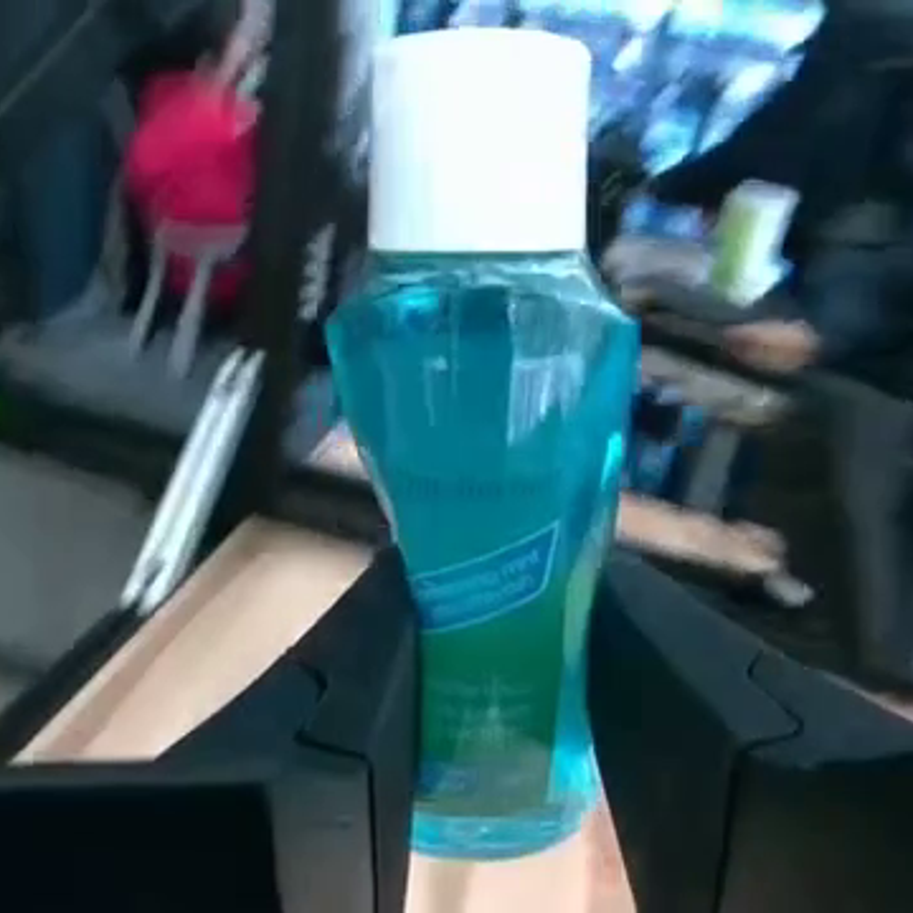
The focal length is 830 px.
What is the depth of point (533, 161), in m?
0.079
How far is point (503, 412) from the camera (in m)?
0.084
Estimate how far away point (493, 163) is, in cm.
7.9
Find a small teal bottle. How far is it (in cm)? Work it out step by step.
Pixel: (478, 483)
Edges: (369, 470), (620, 470)
Apparent span = 620 − 369 = 251 px
Physical span ≈ 2.7 cm
Distance = focal length × physical span ÷ apparent span = 830 × 2.7 ÷ 251 = 8.9 cm
